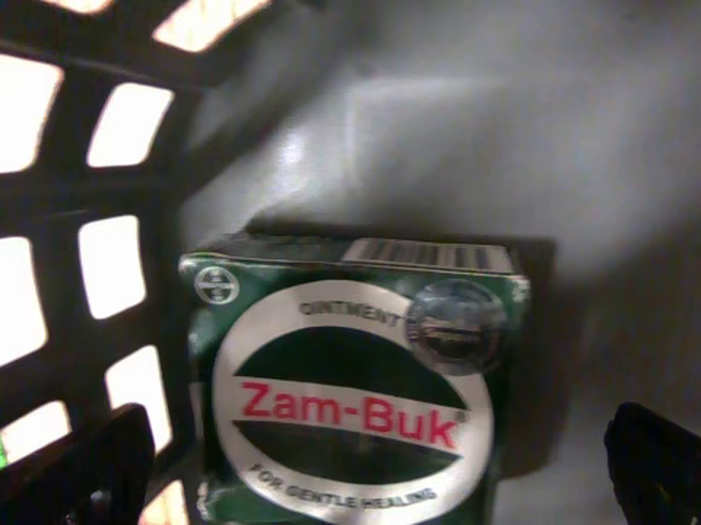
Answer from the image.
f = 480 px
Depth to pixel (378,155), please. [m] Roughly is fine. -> 0.10 metres
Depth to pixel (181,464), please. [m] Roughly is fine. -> 0.12 metres
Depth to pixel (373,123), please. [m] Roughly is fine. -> 0.10 metres
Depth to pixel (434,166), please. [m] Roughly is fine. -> 0.10 metres
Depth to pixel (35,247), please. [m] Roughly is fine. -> 0.08 metres
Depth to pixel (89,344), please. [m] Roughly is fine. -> 0.09 metres
